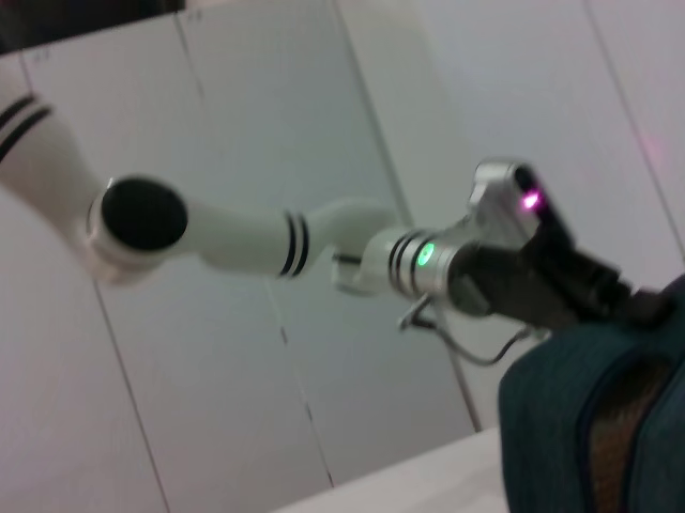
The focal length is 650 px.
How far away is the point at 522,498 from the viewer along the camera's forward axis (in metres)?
0.240

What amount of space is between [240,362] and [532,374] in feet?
4.234

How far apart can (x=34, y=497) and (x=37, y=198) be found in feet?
3.979

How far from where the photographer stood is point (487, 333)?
130.9 centimetres

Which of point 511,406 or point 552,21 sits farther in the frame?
point 552,21

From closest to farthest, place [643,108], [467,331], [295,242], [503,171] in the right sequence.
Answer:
[503,171] → [295,242] → [643,108] → [467,331]

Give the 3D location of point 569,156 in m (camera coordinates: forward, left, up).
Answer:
(0.874, -0.295, 0.137)

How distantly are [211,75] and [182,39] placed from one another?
0.106 m

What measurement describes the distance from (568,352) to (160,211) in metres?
0.317

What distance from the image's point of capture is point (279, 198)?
59.56 inches

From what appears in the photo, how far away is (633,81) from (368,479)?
0.557m

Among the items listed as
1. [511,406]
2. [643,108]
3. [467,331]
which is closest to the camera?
[511,406]

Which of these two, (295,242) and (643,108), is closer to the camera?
(295,242)

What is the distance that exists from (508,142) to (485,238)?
587mm

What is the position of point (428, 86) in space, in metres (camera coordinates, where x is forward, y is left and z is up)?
(1.208, -0.147, 0.322)

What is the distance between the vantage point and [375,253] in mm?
512

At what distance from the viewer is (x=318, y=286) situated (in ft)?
4.945

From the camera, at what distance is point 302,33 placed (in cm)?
154.5

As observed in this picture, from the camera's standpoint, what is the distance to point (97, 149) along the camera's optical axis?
1.476 metres

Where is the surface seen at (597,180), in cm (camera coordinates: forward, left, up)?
(83.9, -31.9, 10.2)

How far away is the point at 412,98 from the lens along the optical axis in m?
1.295

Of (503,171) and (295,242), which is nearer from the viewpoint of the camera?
(503,171)

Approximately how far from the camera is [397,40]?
1277mm
